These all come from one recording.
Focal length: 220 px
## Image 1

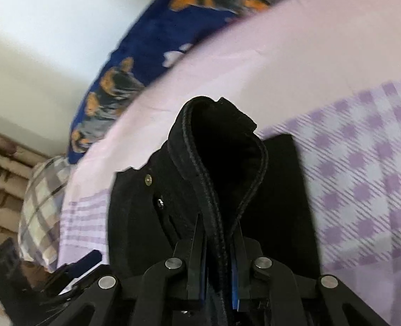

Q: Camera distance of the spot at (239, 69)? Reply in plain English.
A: I'd say 10.8 inches.
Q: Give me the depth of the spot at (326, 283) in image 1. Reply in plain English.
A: I'd say 2.4 inches.
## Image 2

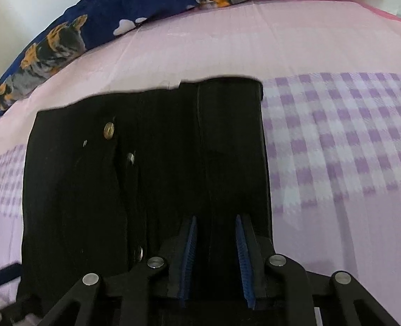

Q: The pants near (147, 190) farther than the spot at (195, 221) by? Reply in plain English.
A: That's about 1.0 inches.
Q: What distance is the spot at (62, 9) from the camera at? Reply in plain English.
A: Roughly 15.1 inches.
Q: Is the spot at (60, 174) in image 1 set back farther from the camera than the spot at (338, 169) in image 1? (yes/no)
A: yes
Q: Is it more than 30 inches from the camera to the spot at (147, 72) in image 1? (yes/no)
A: no
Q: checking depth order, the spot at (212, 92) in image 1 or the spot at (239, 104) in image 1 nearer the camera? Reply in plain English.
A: Looks like the spot at (239, 104) in image 1.
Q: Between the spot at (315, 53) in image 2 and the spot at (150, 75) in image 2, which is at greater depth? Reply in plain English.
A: I'd go with the spot at (150, 75) in image 2.
